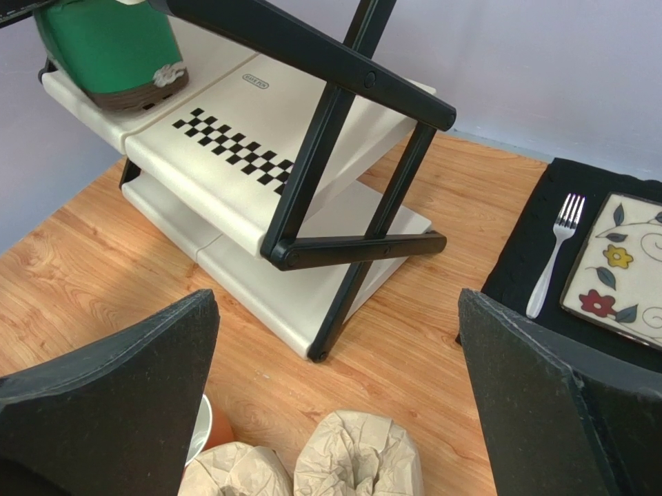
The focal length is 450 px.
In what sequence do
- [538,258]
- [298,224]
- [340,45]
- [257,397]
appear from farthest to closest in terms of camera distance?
[538,258], [257,397], [298,224], [340,45]

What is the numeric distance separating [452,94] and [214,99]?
0.409 m

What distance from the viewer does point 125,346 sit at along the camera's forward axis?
0.096 metres

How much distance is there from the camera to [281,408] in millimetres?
504

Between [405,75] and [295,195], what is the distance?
1.645 ft

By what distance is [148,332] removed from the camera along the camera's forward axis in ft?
0.343

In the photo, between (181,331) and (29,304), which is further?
(29,304)

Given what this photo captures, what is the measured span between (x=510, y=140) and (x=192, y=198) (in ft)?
1.784

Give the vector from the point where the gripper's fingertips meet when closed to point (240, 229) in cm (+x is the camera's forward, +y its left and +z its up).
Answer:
(21.8, 7.6, 3.2)

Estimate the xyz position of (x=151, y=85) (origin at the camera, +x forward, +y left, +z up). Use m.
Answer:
(0.483, 0.195, 0.177)

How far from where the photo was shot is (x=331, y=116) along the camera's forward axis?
0.326 m

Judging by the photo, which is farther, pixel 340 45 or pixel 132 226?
pixel 132 226

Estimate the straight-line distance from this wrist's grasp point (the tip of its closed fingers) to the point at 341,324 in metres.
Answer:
0.416

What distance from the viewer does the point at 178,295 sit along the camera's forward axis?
62.5 centimetres

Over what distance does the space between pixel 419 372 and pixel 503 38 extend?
0.469 m

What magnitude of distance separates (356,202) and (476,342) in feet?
1.715

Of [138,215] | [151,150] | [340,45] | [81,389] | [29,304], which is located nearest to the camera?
[81,389]

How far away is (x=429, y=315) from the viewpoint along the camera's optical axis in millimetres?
545

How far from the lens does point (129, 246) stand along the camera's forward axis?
699 millimetres

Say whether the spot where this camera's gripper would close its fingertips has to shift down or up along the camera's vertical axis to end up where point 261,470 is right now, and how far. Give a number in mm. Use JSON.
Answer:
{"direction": "down", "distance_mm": 164}

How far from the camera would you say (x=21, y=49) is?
2.232 feet

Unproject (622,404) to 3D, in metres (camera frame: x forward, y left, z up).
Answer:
(0.060, -0.040, -0.022)

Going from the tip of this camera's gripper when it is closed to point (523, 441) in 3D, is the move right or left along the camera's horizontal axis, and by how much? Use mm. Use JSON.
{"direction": "right", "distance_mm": 39}

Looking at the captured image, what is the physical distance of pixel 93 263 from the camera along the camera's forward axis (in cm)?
68.9

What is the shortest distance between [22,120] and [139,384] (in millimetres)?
801

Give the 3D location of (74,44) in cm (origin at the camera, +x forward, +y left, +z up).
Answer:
(43.3, 25.0, 19.9)
